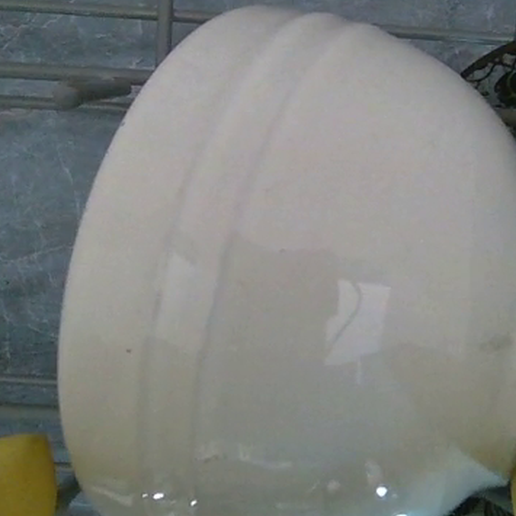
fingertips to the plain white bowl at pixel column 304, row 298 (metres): 0.033
